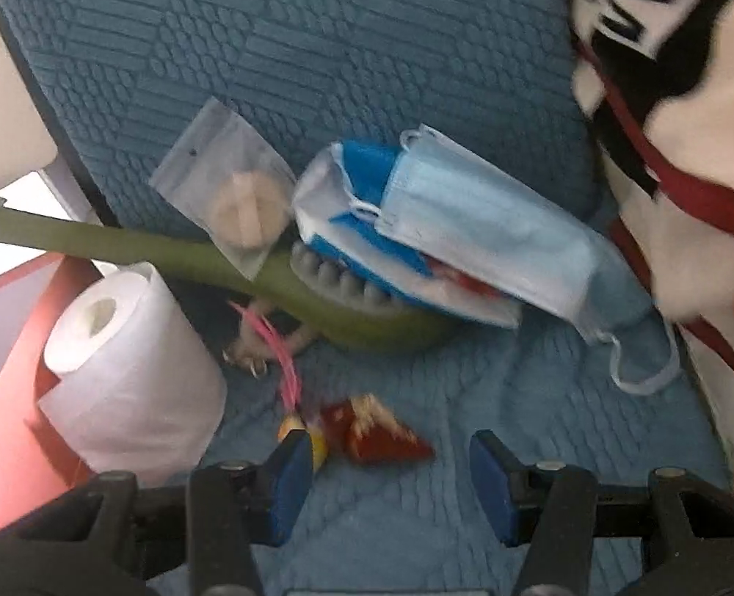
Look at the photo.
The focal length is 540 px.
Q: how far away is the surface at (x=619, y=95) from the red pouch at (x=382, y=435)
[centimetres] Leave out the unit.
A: 21.9
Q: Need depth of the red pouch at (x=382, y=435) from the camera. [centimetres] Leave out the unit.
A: 29.2
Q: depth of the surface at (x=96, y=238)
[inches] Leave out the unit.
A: 14.7
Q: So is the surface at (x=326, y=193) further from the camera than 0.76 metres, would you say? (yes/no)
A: no
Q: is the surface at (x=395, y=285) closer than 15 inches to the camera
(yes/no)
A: yes
